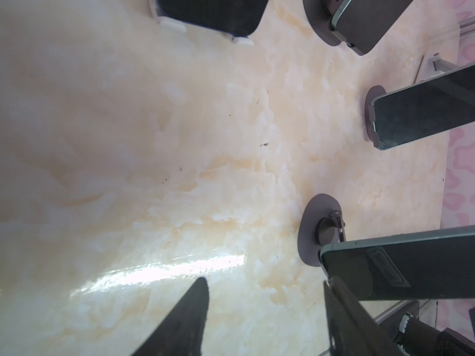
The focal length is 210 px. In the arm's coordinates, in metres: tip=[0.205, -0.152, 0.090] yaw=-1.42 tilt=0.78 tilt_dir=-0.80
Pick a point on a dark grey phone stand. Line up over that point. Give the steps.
Dark grey phone stand: pixel (322, 222)
Spot straight below the gripper: (196, 238)
Offset right in the image ~ 0.147 m
Offset up in the image ~ -0.012 m, ignoring height (the point only appears above the landing spot because of the viewpoint)
Image right, in the arm's axes = (cos(yaw), sin(yaw)) = (cos(-1.42), sin(-1.42)) = (0.150, -0.989)
Image up, in the arm's axes = (-sin(yaw), cos(yaw)) = (0.989, 0.150)
Move = offset right * image right + offset up * image up = 0.147 * (0.150, -0.989) + (-0.012) * (0.989, 0.150) = (0.010, -0.147) m
Target = tip + move = (0.205, -0.152) + (0.010, -0.147) = (0.215, -0.299) m
Length of the move = sqrt(0.010**2 + (-0.147)**2) = 0.147 m
Lined up before moving (within 0.02 m)? 0.147 >= 0.02, so no
